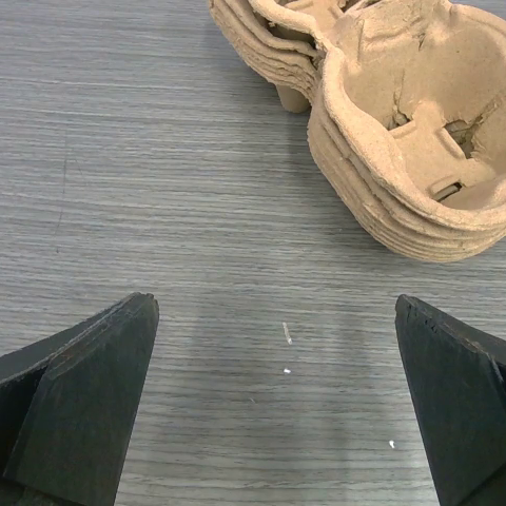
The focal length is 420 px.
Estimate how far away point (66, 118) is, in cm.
24.6
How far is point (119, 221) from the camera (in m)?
0.219
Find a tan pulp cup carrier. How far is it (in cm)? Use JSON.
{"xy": [449, 132], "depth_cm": 21.1}
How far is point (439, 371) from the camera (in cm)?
11.2
